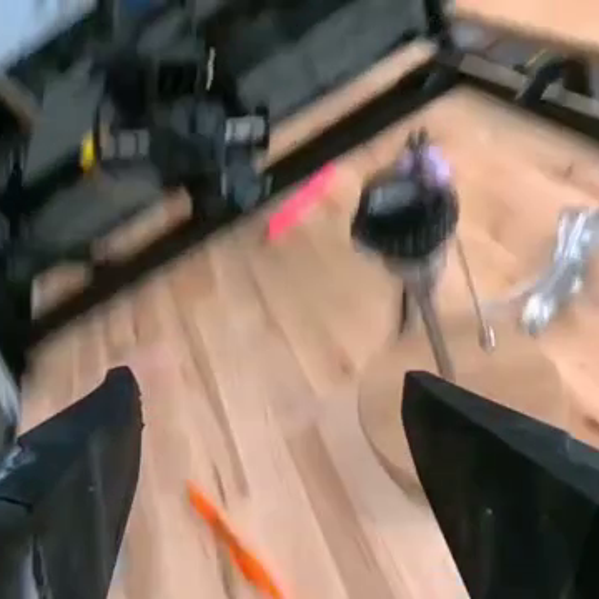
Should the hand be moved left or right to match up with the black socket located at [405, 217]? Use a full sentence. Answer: With the gripper as reference, the black socket located at [405, 217] sits to the right.
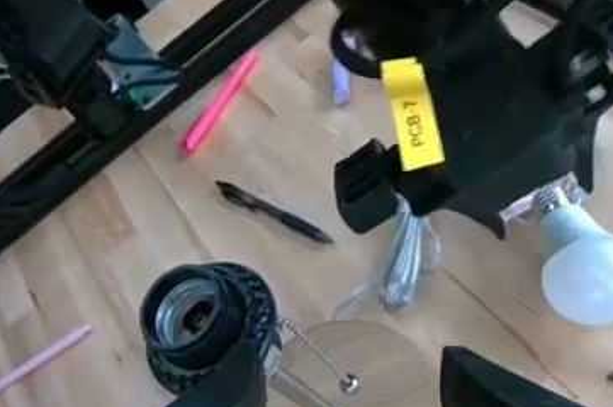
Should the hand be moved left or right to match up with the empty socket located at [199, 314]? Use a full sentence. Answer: With the gripper as reference, the empty socket located at [199, 314] sits to the left.
